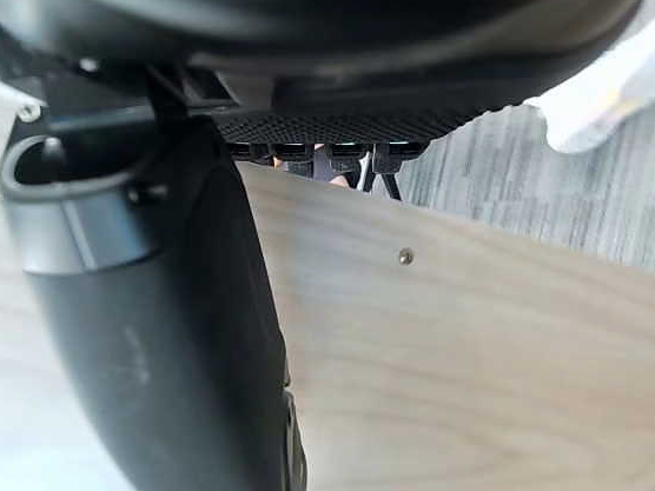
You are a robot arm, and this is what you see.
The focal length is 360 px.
The estimated depth of the small screw at (405,257) from the camera is 162 millimeters.
The point at (156,103) and the point at (538,398) sit about 205 millimeters from each other.
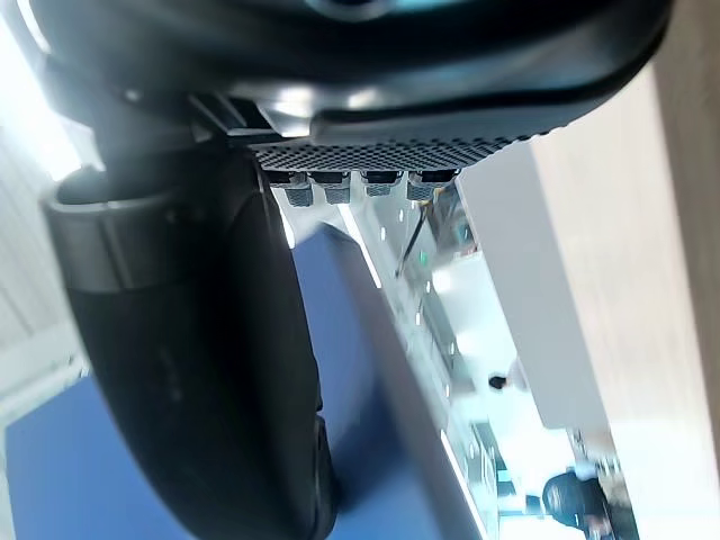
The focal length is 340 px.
The estimated depth of the point at (257,501) from the camera is 71 millimeters.
The blue cover at (68,471) and the point at (101,421) sit about 36 millimeters from each other.
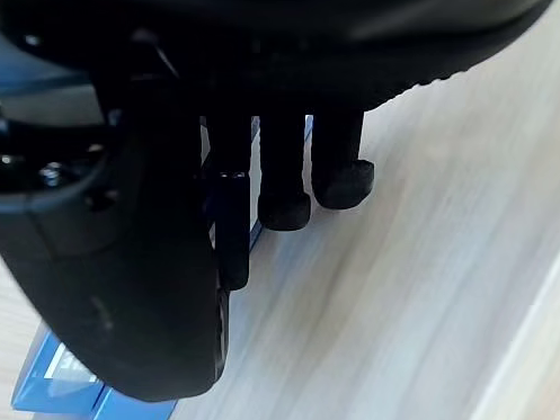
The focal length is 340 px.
The estimated depth of the point at (459,212) from the camera is 94 millimeters.
The point at (459,377) and the point at (294,322) sit about 60 millimeters from each other.
